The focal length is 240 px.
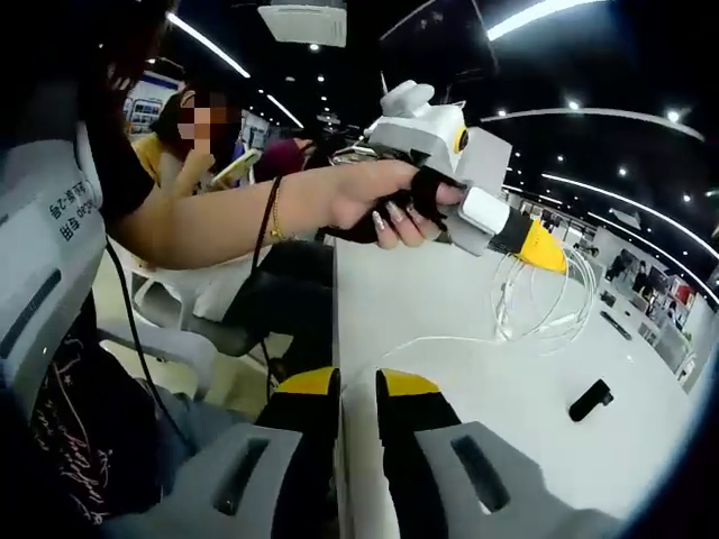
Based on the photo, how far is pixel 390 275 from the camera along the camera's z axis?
0.288 meters

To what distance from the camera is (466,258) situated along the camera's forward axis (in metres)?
0.471

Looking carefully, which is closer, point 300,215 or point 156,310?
point 300,215

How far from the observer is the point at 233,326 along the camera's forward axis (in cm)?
53.5

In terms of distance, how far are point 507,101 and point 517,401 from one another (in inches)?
171.76

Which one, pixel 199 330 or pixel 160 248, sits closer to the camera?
pixel 160 248

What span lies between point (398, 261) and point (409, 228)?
160 millimetres

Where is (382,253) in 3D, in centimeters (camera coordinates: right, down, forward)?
(3.8, -2.3, 36.0)

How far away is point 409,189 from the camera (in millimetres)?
157

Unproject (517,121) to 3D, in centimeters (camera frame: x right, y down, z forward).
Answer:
(295.4, -271.0, 300.9)

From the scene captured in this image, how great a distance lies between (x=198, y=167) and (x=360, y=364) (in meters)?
0.595

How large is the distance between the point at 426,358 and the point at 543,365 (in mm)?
144

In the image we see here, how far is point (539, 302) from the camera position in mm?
338

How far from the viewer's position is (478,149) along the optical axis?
4.037 meters

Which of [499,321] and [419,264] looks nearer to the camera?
[499,321]

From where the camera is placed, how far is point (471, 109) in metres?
3.452

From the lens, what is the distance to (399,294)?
0.250 metres
